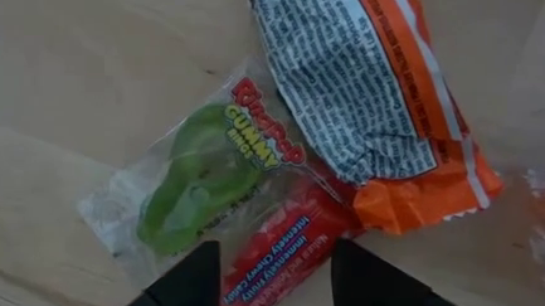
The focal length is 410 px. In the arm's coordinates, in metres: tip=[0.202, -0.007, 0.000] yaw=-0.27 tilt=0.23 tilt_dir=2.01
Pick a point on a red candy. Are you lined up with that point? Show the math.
Red candy: pixel (278, 261)
Going straight down, the gripper lands at: (269, 245)
Offset right in the image ≈ 0.002 m
Offset up in the image ≈ -0.005 m
Image right, in the arm's axes = (cos(yaw), sin(yaw)) = (cos(-0.27), sin(-0.27)) = (0.964, -0.267)
Image up, in the arm's axes = (-sin(yaw), cos(yaw)) = (0.267, 0.964)
Move = offset right · image right + offset up · image up = 0.002 · (0.964, -0.267) + (-0.005) · (0.267, 0.964) = (0.001, -0.005) m
Target = tip + move = (0.202, -0.007) + (0.001, -0.005) = (0.203, -0.012) m
Length of the move = √(0.001² + (-0.005)²) = 0.005 m
Lined up (within 0.02 m)? 0.005 < 0.02, so yes
